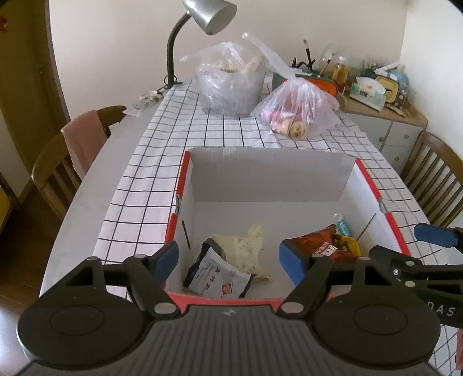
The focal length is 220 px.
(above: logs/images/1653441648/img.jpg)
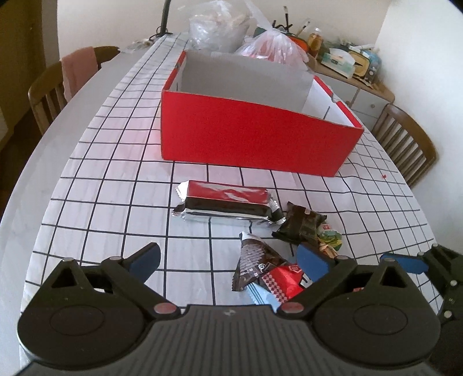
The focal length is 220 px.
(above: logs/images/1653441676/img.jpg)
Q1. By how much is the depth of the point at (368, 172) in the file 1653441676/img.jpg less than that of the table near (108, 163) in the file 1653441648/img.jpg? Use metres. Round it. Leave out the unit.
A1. 0.07

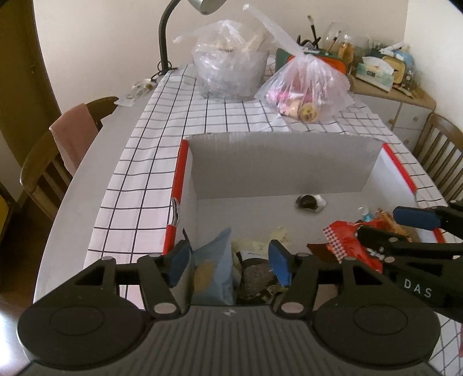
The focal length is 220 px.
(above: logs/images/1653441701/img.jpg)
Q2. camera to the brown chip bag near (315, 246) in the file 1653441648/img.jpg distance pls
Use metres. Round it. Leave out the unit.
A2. 0.25

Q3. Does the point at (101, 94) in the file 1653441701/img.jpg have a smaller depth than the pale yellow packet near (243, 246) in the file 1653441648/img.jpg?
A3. no

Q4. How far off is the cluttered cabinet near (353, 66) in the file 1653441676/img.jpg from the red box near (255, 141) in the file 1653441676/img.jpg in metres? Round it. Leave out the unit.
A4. 0.92

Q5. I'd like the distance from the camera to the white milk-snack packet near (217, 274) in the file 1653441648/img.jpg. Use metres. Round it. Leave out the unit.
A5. 0.23

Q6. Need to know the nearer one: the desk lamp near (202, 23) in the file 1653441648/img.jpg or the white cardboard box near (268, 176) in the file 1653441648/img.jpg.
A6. white cardboard box

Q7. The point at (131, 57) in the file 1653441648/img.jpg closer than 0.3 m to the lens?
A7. no

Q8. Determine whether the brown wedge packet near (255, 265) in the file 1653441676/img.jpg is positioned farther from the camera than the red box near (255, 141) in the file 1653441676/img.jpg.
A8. no

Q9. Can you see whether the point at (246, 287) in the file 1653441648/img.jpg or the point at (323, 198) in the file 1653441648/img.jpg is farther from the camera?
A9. point at (323, 198) in the file 1653441648/img.jpg

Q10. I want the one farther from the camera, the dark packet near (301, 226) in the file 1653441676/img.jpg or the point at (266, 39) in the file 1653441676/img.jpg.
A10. point at (266, 39) in the file 1653441676/img.jpg

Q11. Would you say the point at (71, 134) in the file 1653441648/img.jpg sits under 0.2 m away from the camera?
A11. no

